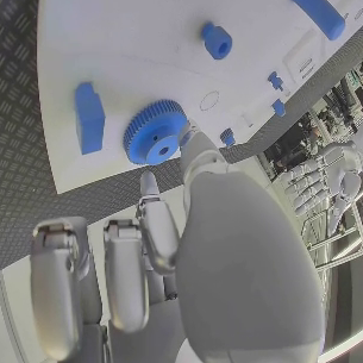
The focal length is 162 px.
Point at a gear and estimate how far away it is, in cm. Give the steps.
Pixel: (156, 131)
Edge pixels: (129, 159), (181, 107)
Span in the image = √((181 - 129)² + (159 - 107)²) = 74 px
True span ≈ 5.5 cm
Distance = focal length × true span / span in the image = 162 × 5.5 / 74 = 12.0 cm
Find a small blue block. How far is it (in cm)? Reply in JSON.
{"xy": [89, 114], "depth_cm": 6.4}
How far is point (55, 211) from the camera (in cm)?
14.9
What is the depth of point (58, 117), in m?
0.073
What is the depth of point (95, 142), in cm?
7.6
